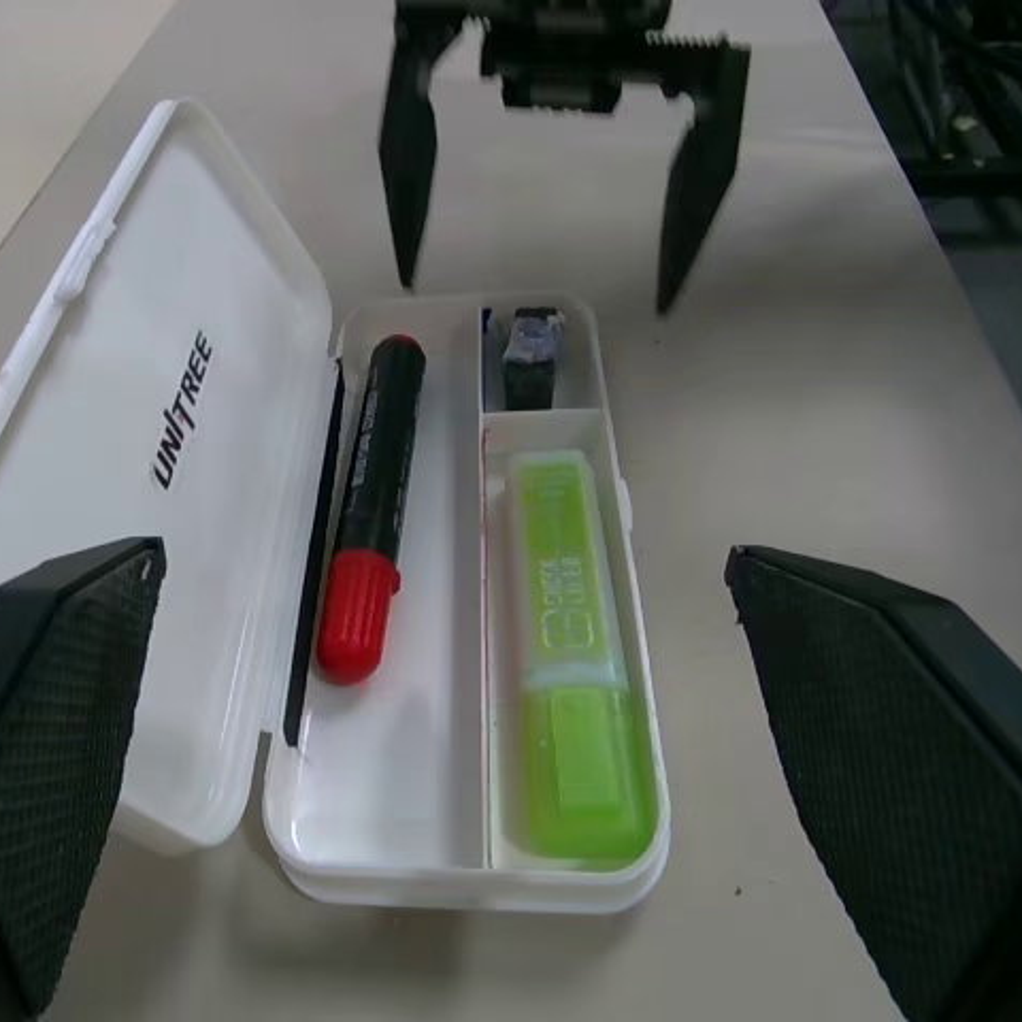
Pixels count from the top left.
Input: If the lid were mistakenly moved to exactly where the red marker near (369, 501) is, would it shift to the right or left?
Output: Right.
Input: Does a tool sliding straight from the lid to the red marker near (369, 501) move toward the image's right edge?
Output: Yes.
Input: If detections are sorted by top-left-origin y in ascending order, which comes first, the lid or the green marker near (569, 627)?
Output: The lid.
